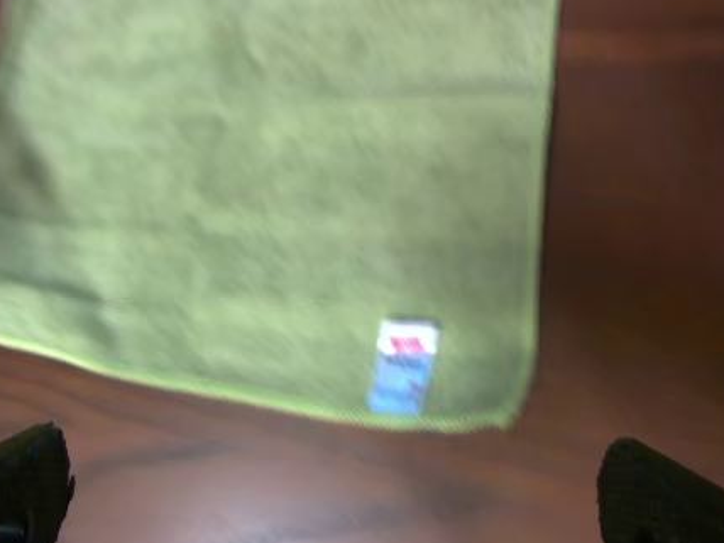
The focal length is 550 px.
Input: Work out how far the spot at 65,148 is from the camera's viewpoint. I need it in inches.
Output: It's roughly 11.1 in from the lens.
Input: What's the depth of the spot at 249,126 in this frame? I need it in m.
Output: Roughly 0.261 m.
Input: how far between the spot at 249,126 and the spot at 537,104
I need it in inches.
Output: Around 5.1 in.
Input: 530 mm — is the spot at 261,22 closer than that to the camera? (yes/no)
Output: yes
